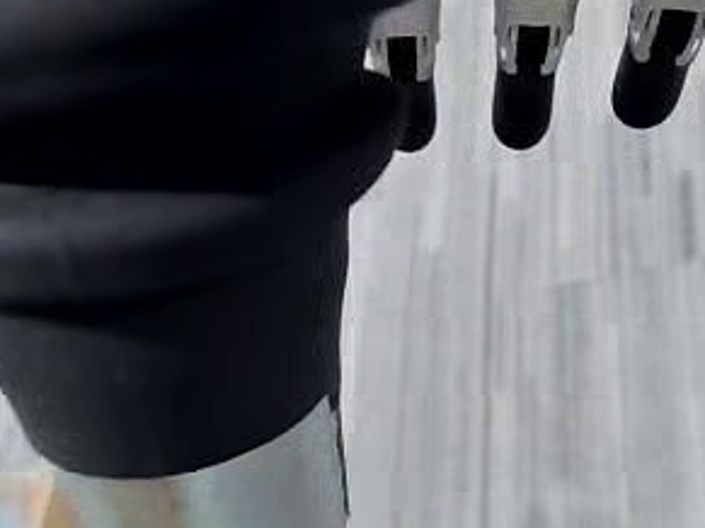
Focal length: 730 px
<question>the depth at point column 422, row 320, in inches?</question>
<answer>Looks like 33.5 inches.</answer>
<question>Say how far point column 86, row 369 is from point column 156, row 233. Report lengths in inches.</question>
<answer>My estimate is 0.6 inches.</answer>
<question>Point column 86, row 369 — depth, in inches?</question>
<answer>I'd say 2.5 inches.</answer>
<question>Which of the two, point column 669, row 197 or point column 219, row 323, is further from the camera?</question>
<answer>Point column 669, row 197 lies farther out.</answer>
<question>In this picture, how far from the camera is point column 190, row 369, in inches?</question>
<answer>It's 2.5 inches away.</answer>
<question>Please estimate how far point column 219, row 323 lies from point column 422, row 320. Report lengths in inches.</question>
<answer>Close to 31.4 inches.</answer>
